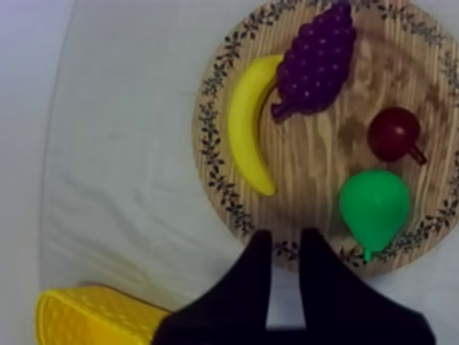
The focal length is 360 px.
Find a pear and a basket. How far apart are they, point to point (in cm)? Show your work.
Pear: at (375, 206), depth ≈ 33.2 cm
Basket: at (92, 316), depth ≈ 35.6 cm
Offset in the image plane ≈ 34.5 cm
Depth offset = 35.6 - 33.2 = 2.4 cm
Straight-line distance = sqrt(offset in the image plane^2 + depth offset^2) = sqrt(34.5^2 + 2.4^2) = 34.6 cm
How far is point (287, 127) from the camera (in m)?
0.399
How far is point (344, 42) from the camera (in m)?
0.338
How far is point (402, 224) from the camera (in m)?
0.369
